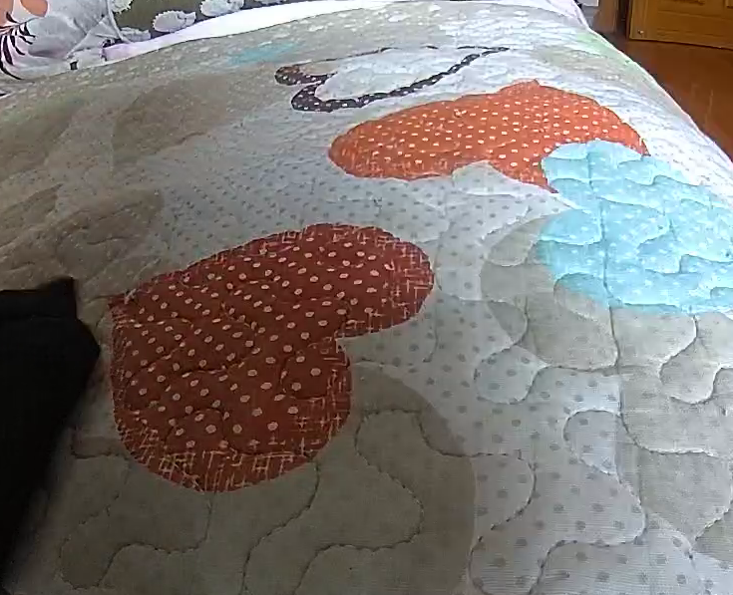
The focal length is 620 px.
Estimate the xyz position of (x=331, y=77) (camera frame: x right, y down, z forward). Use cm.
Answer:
(-2.2, -12.1, 32.1)

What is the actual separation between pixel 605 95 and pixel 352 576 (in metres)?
0.242

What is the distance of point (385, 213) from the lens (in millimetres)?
192

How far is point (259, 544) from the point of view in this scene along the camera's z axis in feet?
0.372

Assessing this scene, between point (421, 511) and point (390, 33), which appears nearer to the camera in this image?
point (421, 511)

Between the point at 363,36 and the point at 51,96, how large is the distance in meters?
0.259

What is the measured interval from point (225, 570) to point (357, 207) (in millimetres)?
122

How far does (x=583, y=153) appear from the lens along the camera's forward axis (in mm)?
212

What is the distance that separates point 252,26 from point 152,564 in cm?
50.1

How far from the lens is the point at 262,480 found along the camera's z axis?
0.409ft

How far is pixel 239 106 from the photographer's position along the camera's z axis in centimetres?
31.5

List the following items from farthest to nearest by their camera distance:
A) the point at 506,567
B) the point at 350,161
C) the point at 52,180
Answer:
the point at 52,180 → the point at 350,161 → the point at 506,567

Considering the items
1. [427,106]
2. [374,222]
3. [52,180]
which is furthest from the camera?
[52,180]

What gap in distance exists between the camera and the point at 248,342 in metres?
0.158

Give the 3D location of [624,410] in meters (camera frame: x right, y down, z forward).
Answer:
(0.058, 0.024, 0.128)

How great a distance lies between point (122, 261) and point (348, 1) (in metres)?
0.415

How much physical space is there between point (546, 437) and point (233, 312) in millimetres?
90

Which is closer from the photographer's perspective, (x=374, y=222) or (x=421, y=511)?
(x=421, y=511)

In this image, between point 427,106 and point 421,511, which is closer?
point 421,511

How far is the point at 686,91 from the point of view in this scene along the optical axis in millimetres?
1844

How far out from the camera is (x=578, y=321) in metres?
0.151

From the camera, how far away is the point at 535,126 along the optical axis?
22.8 cm

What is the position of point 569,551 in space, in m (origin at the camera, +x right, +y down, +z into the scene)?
(0.038, 0.047, 0.103)
